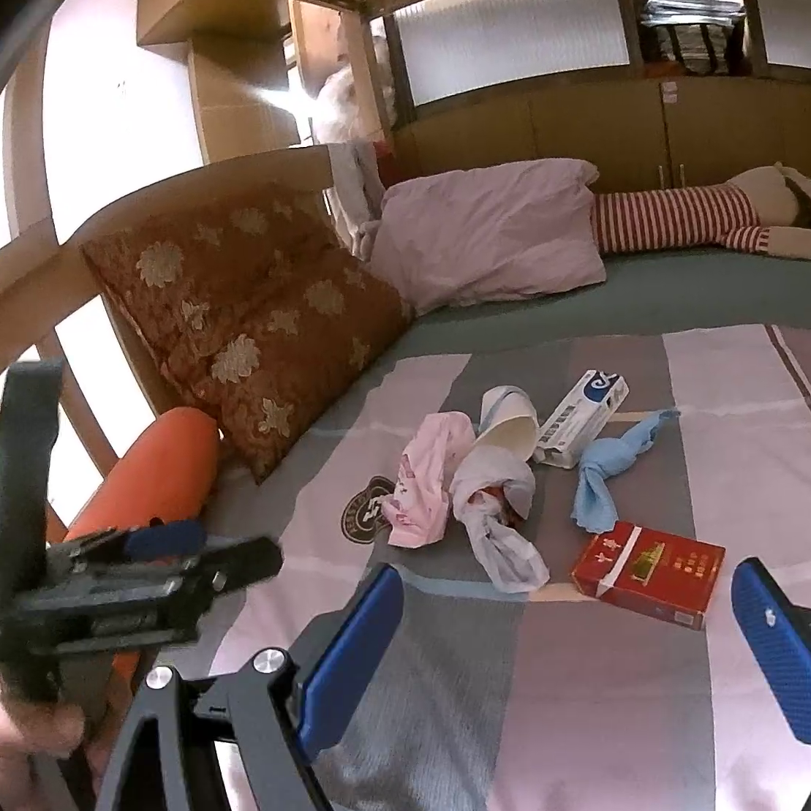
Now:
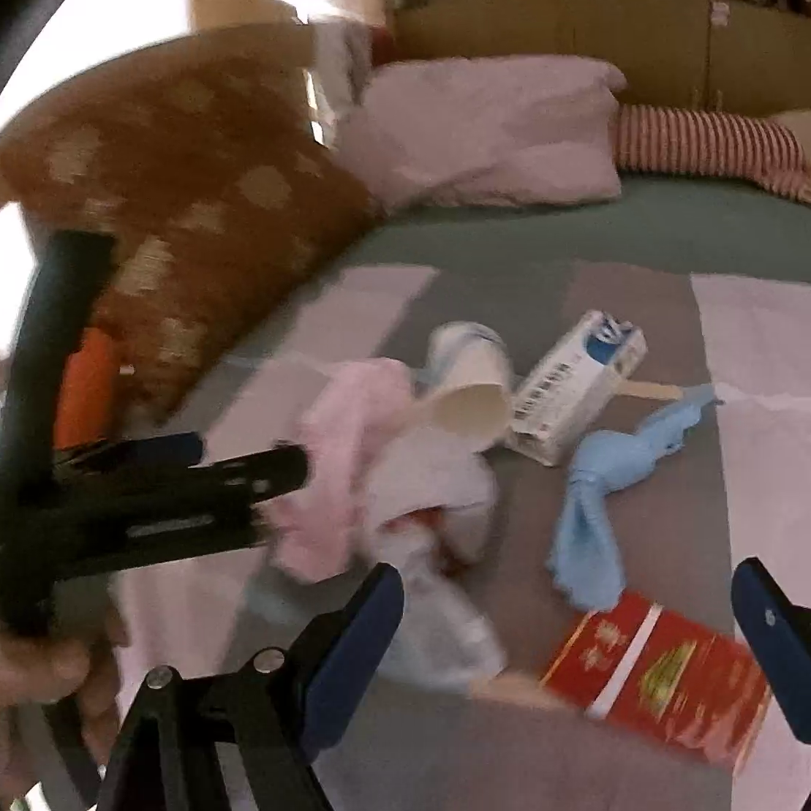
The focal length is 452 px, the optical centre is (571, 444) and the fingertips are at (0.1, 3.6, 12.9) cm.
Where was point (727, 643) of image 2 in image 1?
[685, 542]
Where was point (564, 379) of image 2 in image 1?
[572, 415]
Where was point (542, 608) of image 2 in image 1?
[570, 545]
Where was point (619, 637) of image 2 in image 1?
[616, 545]
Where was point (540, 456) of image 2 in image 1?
[560, 463]
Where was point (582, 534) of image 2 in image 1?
[591, 498]
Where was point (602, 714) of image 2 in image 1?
[609, 586]
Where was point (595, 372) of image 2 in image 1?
[593, 408]
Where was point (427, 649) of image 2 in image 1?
[497, 573]
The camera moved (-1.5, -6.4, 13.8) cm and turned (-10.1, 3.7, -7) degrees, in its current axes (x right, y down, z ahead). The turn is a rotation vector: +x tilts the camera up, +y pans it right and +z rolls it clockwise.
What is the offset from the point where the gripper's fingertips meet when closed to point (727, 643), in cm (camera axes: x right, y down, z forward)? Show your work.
Same point in image 1: (685, 542)
Lens distortion: too large to triangulate
Depth by eye ~ 17.3 cm
Right of the camera ~ 6.7 cm
Down from the camera ~ 8.6 cm
From the fingertips = (right, down, depth) - fingertips = (6.7, 8.6, 17.3) - (0.1, 3.6, 12.9) = (6.6, 5.0, 4.4) cm
Would closing now pinch that exact spot? no
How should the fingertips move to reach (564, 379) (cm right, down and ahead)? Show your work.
Same point in image 1: (572, 415)
Lens distortion: small
Corrected for the turn = (572, 415) rotated by (10.1, -3.7, 7) degrees = (551, 332)
Disparity in y = 332 - 379 = -47 px
Pixels from centre = 332 - 444 = -112 px
Depth = (focal length * move down - pixels from centre * move ahead) / disparity = (452 * (-6.4) - (-112) * 13.8) / (-47) = (-2892.8 - (-1545.6)) / (-47) = -1347.2 / (-47) = 28.7 cm
Right of the camera = (x - centre x) * depth / focal length = (564 - 571) * 28.7 / 452 = -0.4 cm
Down from the camera = (y - centre y) * depth / focal length = (379 - 444) * 28.7 / 452 = -4.1 cm
From the fingertips = (right, down, depth) - fingertips = (-0.4, -4.1, 28.7) - (0.1, 3.6, 12.9) = (-0.5, -7.7, 15.8) cm
Would closing now pinch that exact spot? no
